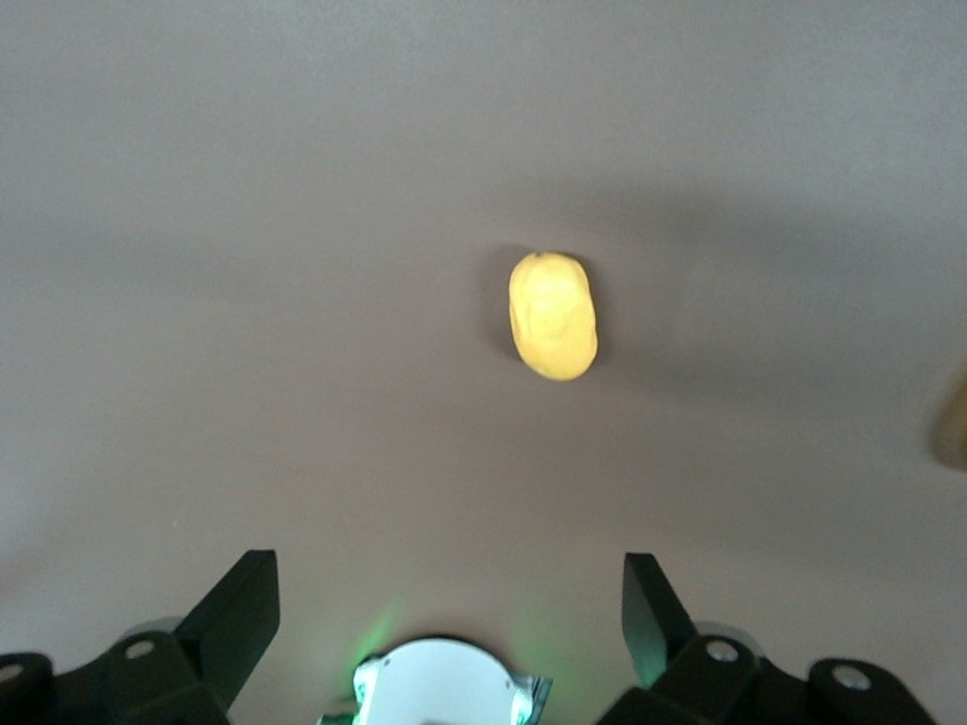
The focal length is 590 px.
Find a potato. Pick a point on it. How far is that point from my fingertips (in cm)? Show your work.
Where the fingertips would meet: at (451, 590), depth: about 16.4 cm
Potato: at (553, 314), depth: about 35.4 cm
Forward = object depth - fingertip depth = 35.4 - 16.4 = 19.0 cm
Right of the fingertips: about 5.0 cm
Down from the fingertips: about -9.5 cm
Distance = sqrt(forward^2 + right^2 + down^2) = sqrt(19.0^2 + 5.0^2 + (-9.5)^2) = 21.8 cm
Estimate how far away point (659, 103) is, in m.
0.353
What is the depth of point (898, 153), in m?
0.354
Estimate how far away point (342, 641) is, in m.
0.585
